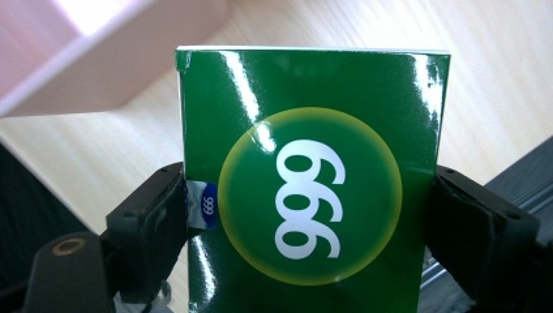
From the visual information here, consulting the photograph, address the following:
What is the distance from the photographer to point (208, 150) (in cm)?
7.4

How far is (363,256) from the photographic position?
80mm

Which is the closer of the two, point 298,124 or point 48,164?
point 298,124

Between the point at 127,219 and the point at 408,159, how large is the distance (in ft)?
0.230

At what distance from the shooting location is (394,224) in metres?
0.079

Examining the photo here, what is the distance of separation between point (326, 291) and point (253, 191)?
0.120 ft

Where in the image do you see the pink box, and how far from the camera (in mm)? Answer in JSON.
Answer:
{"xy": [111, 52], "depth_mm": 158}

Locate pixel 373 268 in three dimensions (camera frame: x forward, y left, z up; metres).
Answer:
(0.081, -0.028, -0.032)

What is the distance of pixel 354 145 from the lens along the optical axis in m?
0.074

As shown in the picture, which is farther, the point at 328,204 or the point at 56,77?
the point at 56,77

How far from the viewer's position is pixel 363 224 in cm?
7.8

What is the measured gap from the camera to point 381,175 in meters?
0.076

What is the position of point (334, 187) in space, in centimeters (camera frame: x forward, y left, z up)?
(7.6, -1.6, -0.8)

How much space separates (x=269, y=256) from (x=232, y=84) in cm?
4.8

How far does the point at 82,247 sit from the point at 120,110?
0.220m

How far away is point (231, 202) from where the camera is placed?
7.7cm

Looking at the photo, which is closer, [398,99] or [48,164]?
[398,99]

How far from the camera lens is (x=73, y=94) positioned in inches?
6.75
